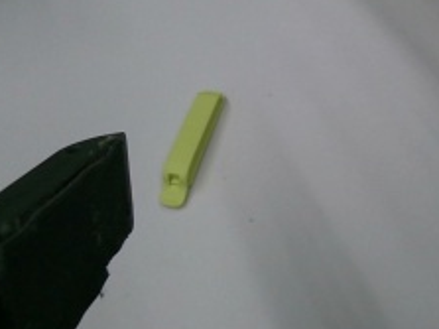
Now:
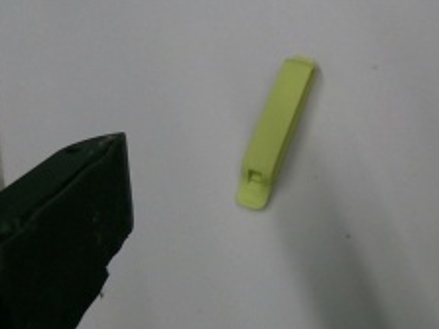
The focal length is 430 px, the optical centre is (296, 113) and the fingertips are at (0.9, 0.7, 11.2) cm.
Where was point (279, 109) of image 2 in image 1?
[192, 127]
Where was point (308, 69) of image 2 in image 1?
[215, 98]
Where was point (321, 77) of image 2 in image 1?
[228, 105]
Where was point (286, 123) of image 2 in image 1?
[198, 136]
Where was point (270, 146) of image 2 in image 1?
[185, 156]
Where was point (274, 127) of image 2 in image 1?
[188, 140]
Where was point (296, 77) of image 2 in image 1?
[206, 103]
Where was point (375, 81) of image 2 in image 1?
[272, 105]
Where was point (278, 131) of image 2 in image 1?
[192, 142]
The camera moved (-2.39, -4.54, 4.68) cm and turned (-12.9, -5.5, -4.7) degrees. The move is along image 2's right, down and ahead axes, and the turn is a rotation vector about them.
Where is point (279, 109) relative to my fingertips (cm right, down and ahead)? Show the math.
Match in image 1: (192, 127)
Lens distortion: small
With the camera's turn undone = (192, 127) rotated by (12.9, 5.5, 4.7) degrees = (237, 23)
Disparity in y = 23 - 109 = -86 px
Pixels from centre = 23 - 113 = -90 px
Depth = (focal length * move down - pixels from centre * move ahead) / disparity = (430 * (-4.54) - (-90) * 4.68) / (-86) = (-1952.2 - (-421.2)) / (-86) = -1531 / (-86) = 17.8 cm
Right of the camera = (x - centre x) * depth / focal length = (279 - 296) * 17.8 / 430 = -0.7 cm
Down from the camera = (y - centre y) * depth / focal length = (109 - 113) * 17.8 / 430 = -0.2 cm
Offset = (right, down, depth) - fingertips = (-0.7, -0.2, 17.8) - (0.9, 0.7, 11.2) = (-1.6, -0.9, 6.6) cm
Between the fingers? no
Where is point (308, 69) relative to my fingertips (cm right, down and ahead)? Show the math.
Match in image 1: (215, 98)
Lens distortion: small
With the camera's turn undone = (215, 98) rotated by (12.9, 5.5, 4.7) degrees = (261, -6)
Disparity in y = -6 - 69 = -75 px
Pixels from centre = -6 - 113 = -119 px
Depth = (focal length * move down - pixels from centre * move ahead) / disparity = (430 * (-4.54) - (-119) * 4.68) / (-75) = (-1952.2 - (-556.92)) / (-75) = -1395.28 / (-75) = 18.6 cm
Right of the camera = (x - centre x) * depth / focal length = (308 - 296) * 18.6 / 430 = 0.5 cm
Down from the camera = (y - centre y) * depth / focal length = (69 - 113) * 18.6 / 430 = -1.9 cm
Offset = (right, down, depth) - fingertips = (0.5, -1.9, 18.6) - (0.9, 0.7, 11.2) = (-0.4, -2.6, 7.4) cm
Between the fingers? no
